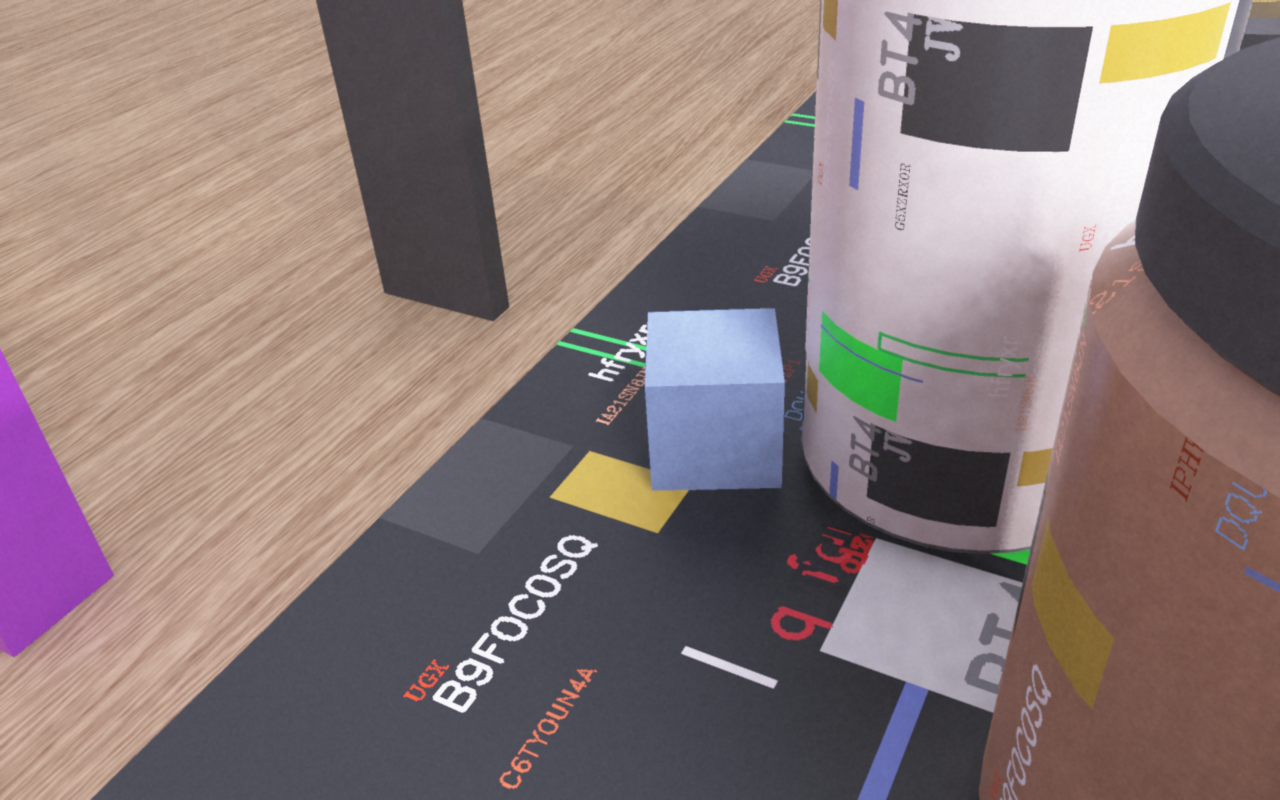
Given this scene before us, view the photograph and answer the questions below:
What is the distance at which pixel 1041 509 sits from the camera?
0.429 ft

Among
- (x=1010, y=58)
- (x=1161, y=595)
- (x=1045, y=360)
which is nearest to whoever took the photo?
(x=1161, y=595)

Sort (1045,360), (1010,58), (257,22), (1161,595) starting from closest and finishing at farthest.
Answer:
(1161,595) < (1010,58) < (1045,360) < (257,22)

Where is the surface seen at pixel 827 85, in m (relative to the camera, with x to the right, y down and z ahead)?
(0.031, -0.052, 0.178)

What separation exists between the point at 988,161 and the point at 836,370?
2.13 inches

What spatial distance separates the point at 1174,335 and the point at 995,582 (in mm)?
116

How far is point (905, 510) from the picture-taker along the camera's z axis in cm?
20.5

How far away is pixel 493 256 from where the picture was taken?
1822mm

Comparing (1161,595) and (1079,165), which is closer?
(1161,595)

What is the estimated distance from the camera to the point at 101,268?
212.3 centimetres

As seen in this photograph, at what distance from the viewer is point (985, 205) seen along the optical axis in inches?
6.43

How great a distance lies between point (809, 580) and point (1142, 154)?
9.7cm

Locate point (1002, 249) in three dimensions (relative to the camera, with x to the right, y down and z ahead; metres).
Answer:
(0.057, -0.023, 0.167)

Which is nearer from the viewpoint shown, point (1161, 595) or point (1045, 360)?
point (1161, 595)

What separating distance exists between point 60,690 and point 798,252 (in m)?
1.272

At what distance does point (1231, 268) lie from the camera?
88mm

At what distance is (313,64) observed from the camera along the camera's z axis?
3035 mm

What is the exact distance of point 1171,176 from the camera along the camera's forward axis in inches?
3.75

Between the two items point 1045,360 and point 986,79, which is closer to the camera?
point 986,79

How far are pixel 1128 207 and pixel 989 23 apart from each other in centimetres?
3.8

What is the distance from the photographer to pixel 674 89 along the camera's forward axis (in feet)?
8.920

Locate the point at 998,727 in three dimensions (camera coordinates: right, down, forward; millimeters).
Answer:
(50, 46, 149)
